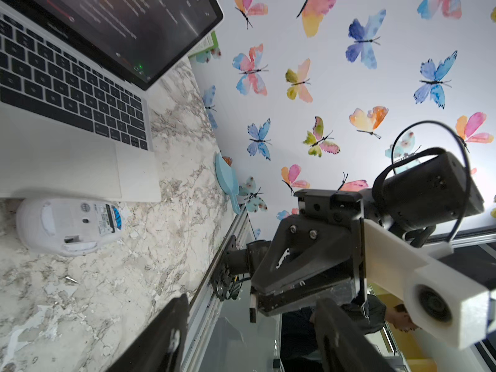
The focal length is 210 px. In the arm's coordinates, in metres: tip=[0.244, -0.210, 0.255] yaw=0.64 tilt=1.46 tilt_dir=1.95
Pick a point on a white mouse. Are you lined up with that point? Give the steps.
White mouse: pixel (65, 226)
Going straight down, the gripper lands: left of the image
Error right in the image ≈ -0.006 m (measured parallel to the ground, though from here the point appears right of the landing spot)
Error up in the image ≈ 0.103 m
Image right, in the arm's axes = (cos(yaw), sin(yaw)) = (cos(0.64), sin(0.64)) = (0.802, 0.597)
Image up, in the arm's axes = (-sin(yaw), cos(yaw)) = (-0.597, 0.802)
Move = error right · image right + error up · image up = -0.006 · (0.802, 0.597) + 0.103 · (-0.597, 0.802) = (-0.066, 0.079) m
Target = tip + move = (0.244, -0.210) + (-0.066, 0.079) = (0.178, -0.131) m
Distance to move = √((-0.066)² + 0.079²) = 0.103 m
Lined up (within 0.02 m)? 0.103 ≥ 0.02, so no
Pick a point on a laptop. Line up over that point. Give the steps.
Laptop: pixel (57, 66)
Going straight down, the gripper lands: left of the image
Error right in the image ≈ -0.123 m (measured parallel to the ground, though from here the point appears right of the landing spot)
Error up in the image ≈ 0.276 m
Image right, in the arm's axes = (cos(yaw), sin(yaw)) = (cos(0.64), sin(0.64)) = (0.802, 0.597)
Image up, in the arm's axes = (-sin(yaw), cos(yaw)) = (-0.597, 0.802)
Move = error right · image right + error up · image up = -0.123 · (0.802, 0.597) + 0.276 · (-0.597, 0.802) = (-0.263, 0.148) m
Target = tip + move = (0.244, -0.210) + (-0.263, 0.148) = (-0.019, -0.062) m
Distance to move = √((-0.263)² + 0.148²) = 0.302 m
Lined up before moving (within 0.02 m)? 0.302 ≥ 0.02, so no
